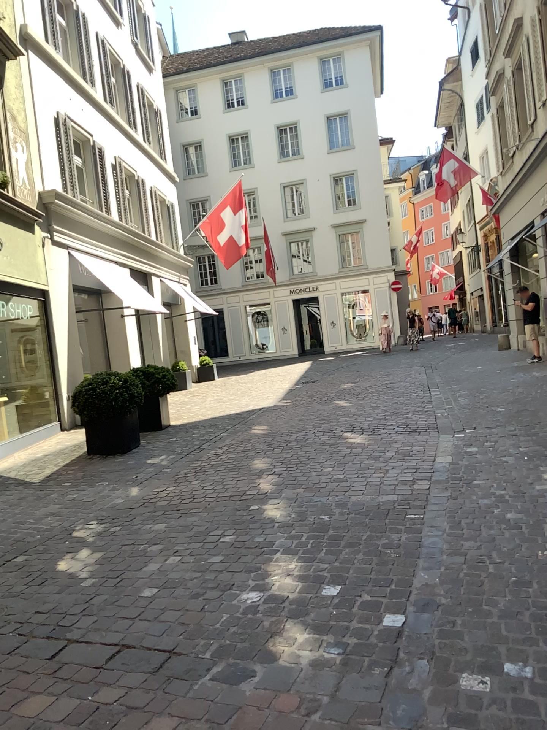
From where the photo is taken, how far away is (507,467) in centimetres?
469

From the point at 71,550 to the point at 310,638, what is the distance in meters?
2.12

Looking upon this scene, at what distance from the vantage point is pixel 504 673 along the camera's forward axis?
2.13 meters

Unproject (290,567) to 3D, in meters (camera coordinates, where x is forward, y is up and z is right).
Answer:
(3.23, -1.09, 0.09)

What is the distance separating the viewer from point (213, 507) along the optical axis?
4.52 meters

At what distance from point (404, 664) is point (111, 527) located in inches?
107

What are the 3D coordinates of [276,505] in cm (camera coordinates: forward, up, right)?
(441, -104, 1)

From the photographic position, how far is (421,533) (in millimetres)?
3525

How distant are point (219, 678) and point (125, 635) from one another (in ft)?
2.02

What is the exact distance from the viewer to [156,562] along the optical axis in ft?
11.7

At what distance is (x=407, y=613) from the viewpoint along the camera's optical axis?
261 cm

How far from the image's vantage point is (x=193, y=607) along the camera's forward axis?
2883mm

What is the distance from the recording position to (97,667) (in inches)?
96.7

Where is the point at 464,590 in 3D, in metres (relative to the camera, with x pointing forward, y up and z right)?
(2.77, -1.04, 0.87)

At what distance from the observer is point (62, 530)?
14.7ft
